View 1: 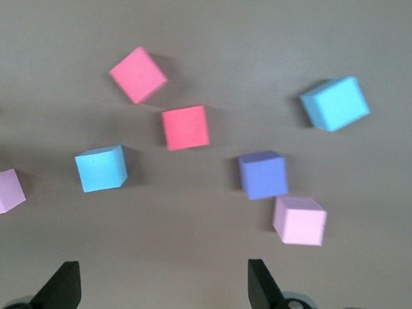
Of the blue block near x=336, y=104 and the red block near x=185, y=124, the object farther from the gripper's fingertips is the blue block.
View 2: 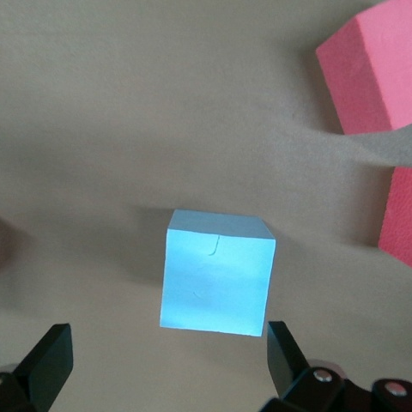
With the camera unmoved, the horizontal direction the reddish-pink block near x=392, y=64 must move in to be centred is left.
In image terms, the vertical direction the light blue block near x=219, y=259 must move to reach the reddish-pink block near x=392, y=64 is up.
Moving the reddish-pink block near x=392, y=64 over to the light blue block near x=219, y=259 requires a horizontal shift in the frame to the left.
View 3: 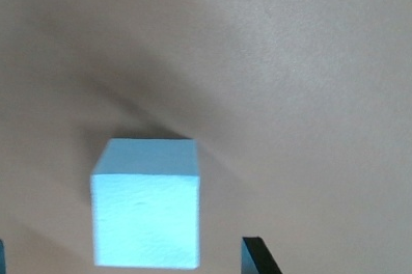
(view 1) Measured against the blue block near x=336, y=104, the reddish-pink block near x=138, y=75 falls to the left in the image.
